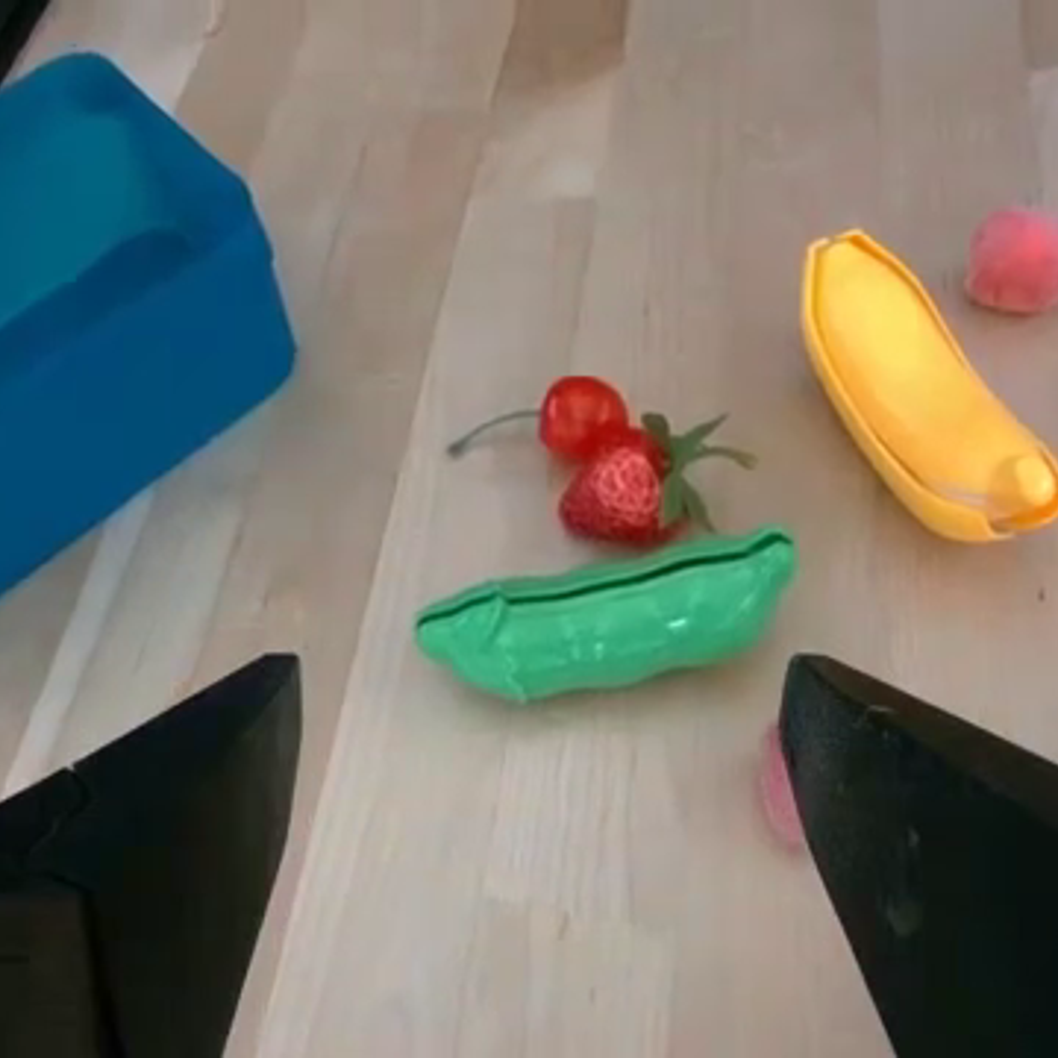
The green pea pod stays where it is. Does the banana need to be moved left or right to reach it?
left
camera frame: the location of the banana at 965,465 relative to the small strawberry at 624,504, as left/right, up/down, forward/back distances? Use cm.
right: 7.4 cm; up: 0.8 cm; back: 2.6 cm
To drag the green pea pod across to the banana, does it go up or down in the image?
up
